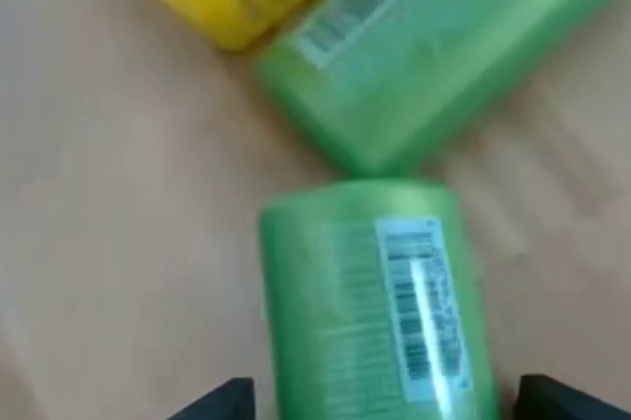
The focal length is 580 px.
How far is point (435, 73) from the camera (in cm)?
10.3
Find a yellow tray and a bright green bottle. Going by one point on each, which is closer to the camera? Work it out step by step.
Yellow tray: at (229, 6), depth ~ 11.5 cm
Bright green bottle: at (376, 298), depth ~ 9.3 cm
Comparison: 9.3 < 11.5
Closer: bright green bottle
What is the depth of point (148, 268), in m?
0.133
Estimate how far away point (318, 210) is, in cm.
9.7
